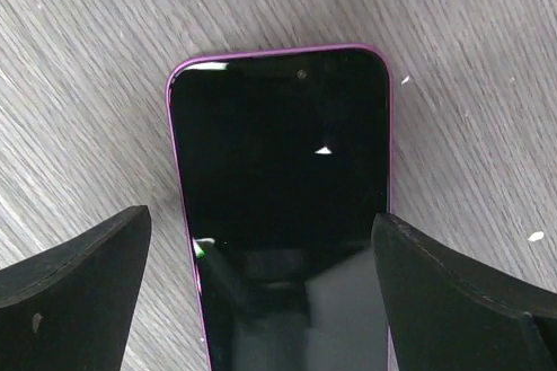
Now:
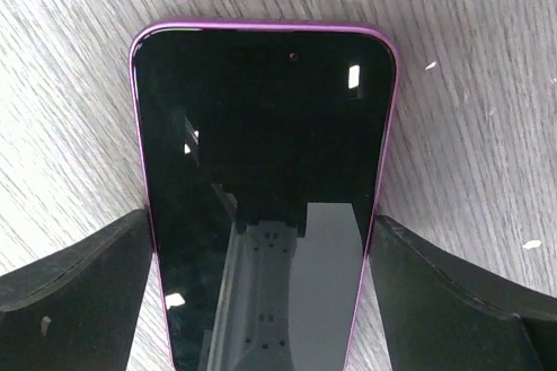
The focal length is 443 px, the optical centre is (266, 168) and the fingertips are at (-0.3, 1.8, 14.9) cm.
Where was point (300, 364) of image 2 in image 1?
out of view
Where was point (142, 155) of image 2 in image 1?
[179, 184]
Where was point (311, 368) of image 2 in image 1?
out of view
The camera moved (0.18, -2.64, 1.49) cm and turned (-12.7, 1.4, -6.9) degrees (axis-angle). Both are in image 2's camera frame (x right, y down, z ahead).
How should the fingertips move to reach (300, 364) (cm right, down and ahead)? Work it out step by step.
Same point in image 1: out of view, so can't triangulate
Depth: about 17.3 cm
Right of the camera = (x - centre x) * depth / focal length = (300 - 266) * 17.3 / 443 = 1.3 cm
Down from the camera = (y - centre y) * depth / focal length = (364 - 168) * 17.3 / 443 = 7.7 cm
From the fingertips = (right, down, depth) - fingertips = (1.3, 7.7, 17.3) - (-0.3, 1.8, 14.9) = (1.6, 5.9, 2.4) cm
Between the fingers? no
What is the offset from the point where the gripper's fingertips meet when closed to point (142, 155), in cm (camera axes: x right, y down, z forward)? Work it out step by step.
Same point in image 1: (179, 184)
Lens distortion: small
With the camera's turn undone = (179, 184) rotated by (12.7, -1.4, 6.9) degrees = (171, 73)
Disparity in y = 73 - 155 = -82 px
Pixels from centre = 73 - 168 = -95 px
Depth = (focal length * move down - pixels from centre * move ahead) / disparity = (443 * (-2.64) - (-95) * 1.49) / (-82) = (-1169.52 - (-141.55)) / (-82) = -1027.97 / (-82) = 12.5 cm
Right of the camera = (x - centre x) * depth / focal length = (142 - 266) * 12.5 / 443 = -3.5 cm
Down from the camera = (y - centre y) * depth / focal length = (155 - 168) * 12.5 / 443 = -0.4 cm
From the fingertips = (right, down, depth) - fingertips = (-3.5, -0.4, 12.5) - (-0.3, 1.8, 14.9) = (-3.2, -2.2, -2.4) cm
Between the fingers? no
